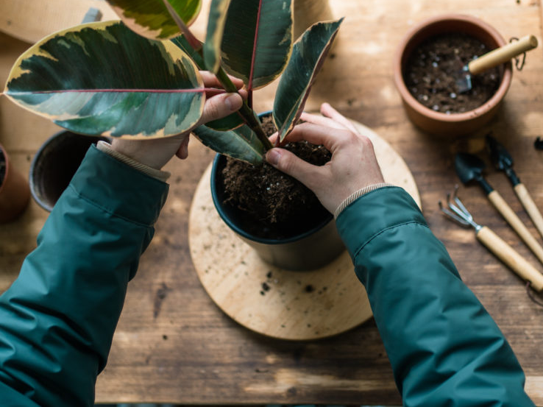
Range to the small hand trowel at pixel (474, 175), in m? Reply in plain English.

Seen from the camera, the small hand trowel at pixel (474, 175) lies at a depth of 0.859m.

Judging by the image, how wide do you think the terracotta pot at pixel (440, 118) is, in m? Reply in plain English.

In reality, the terracotta pot at pixel (440, 118) is 0.153m wide.

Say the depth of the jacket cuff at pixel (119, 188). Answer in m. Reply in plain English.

Measured from the camera, the jacket cuff at pixel (119, 188) is 0.678m away.

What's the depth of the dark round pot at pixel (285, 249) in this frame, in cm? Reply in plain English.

Relative to the camera, the dark round pot at pixel (285, 249) sits at a depth of 73.7cm.

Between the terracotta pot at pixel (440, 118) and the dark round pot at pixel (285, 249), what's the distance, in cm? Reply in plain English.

A string stretched from the terracotta pot at pixel (440, 118) to the dark round pot at pixel (285, 249) would measure 26.4cm.

